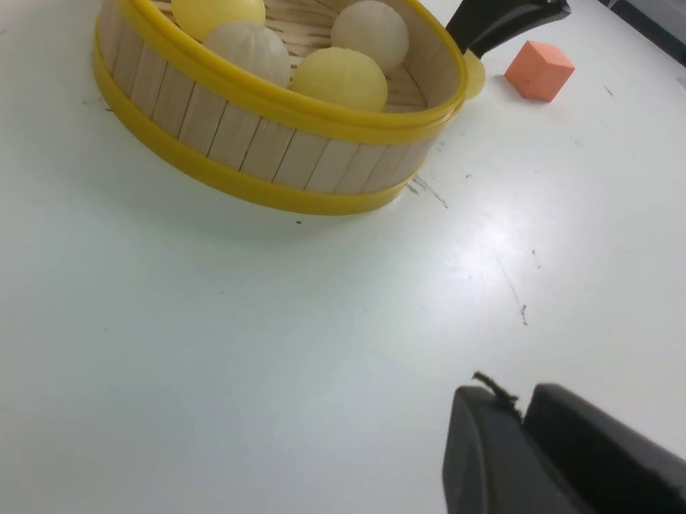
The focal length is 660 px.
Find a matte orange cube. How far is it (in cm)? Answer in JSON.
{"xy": [542, 67], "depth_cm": 55.6}
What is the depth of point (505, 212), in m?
0.442
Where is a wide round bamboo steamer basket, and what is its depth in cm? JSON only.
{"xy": [302, 155], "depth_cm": 34.0}
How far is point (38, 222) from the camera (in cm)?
29.8
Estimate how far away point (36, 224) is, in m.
0.297
